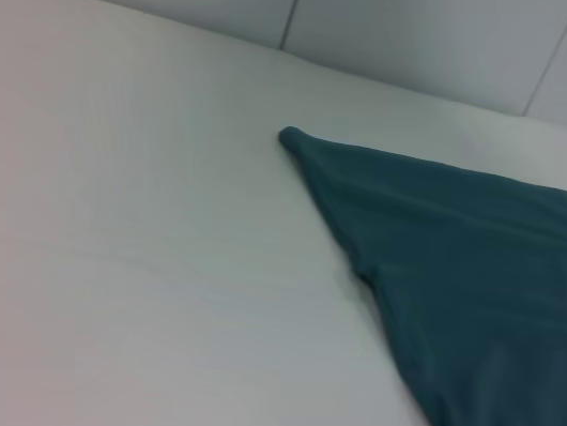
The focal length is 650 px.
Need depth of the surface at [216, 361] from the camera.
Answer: About 0.314 metres.
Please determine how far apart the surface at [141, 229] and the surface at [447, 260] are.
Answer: About 0.229 metres.
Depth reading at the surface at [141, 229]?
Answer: Approximately 0.398 metres.
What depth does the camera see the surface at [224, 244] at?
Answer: The depth is 0.412 metres.
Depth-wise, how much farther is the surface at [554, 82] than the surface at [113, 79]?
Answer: Close to 0.391 metres.
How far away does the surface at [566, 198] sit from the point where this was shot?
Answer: Close to 0.715 metres.
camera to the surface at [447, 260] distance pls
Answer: About 0.489 metres from the camera.
